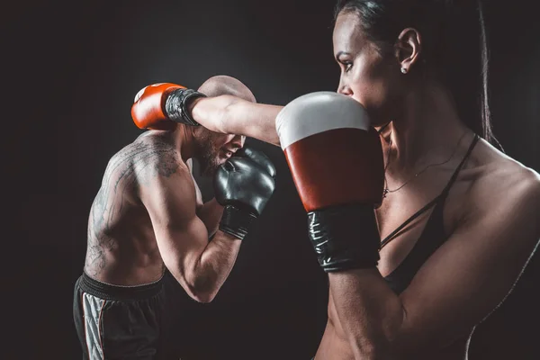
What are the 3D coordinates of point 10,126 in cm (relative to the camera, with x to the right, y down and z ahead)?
(-152, -31, 257)

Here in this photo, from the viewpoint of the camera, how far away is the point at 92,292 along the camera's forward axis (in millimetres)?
1753

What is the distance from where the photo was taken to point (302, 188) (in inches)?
28.0

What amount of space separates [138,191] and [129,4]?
1.67 m

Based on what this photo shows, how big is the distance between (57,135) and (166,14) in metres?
1.02

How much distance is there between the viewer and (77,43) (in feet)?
8.77

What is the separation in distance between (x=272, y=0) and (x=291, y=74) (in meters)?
0.50

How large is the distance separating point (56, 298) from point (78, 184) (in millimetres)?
709

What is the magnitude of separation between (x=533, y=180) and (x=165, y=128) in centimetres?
114

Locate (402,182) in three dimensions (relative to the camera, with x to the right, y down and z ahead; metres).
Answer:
(0.29, 0.00, 0.96)

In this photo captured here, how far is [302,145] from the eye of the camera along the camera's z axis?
0.71 meters

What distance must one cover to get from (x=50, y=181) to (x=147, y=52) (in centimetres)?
100

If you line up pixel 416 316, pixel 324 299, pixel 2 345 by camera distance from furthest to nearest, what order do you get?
pixel 324 299
pixel 2 345
pixel 416 316

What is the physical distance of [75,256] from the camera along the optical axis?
8.97 feet

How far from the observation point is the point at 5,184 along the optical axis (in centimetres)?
258

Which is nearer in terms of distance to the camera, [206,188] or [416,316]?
[416,316]

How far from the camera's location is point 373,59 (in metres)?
0.83

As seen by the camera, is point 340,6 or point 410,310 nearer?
point 410,310

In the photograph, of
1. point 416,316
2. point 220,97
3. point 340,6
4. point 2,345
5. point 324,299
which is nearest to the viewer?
point 416,316

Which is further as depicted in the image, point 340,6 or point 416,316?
point 340,6

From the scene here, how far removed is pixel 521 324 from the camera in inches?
108

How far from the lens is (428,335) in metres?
0.71

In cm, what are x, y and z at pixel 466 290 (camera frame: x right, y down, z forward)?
(33, 18, 73)
